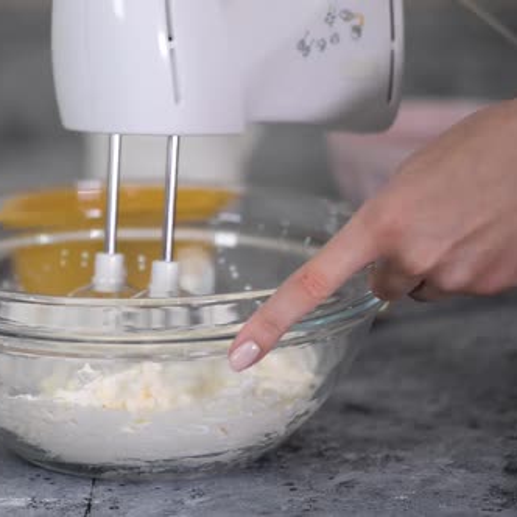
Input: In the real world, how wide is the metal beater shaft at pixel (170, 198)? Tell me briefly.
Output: Just about 0.5 cm.
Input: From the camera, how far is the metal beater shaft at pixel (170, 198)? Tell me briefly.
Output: Close to 88.2 cm.
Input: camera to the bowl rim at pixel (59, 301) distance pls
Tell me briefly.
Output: Somewhere near 82.5 cm.
